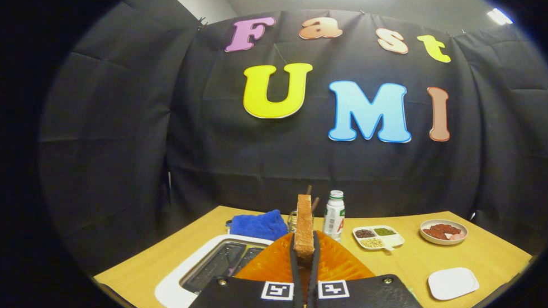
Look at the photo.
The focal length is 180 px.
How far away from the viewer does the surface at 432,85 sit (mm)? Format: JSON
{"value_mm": 586}
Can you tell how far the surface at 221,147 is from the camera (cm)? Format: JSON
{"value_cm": 82}
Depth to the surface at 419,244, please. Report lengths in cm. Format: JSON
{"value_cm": 39}
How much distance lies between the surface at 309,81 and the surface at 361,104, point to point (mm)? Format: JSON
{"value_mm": 255}
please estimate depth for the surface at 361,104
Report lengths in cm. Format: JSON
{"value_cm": 68}
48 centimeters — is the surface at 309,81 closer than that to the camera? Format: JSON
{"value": false}
